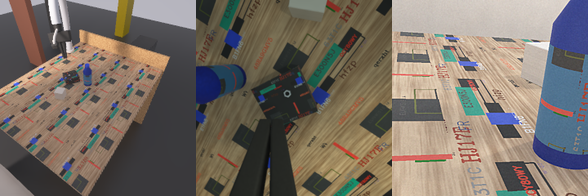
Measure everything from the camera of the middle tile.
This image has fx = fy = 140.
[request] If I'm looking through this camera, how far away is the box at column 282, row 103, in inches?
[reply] 10.8 inches
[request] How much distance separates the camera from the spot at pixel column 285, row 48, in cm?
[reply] 29.2 centimetres
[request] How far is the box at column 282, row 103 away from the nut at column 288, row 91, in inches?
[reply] 1.2 inches
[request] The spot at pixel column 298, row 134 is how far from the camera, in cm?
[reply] 34.3 centimetres
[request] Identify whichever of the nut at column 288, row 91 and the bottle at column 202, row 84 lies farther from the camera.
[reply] the nut
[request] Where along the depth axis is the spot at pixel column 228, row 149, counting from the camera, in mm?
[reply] 380 millimetres
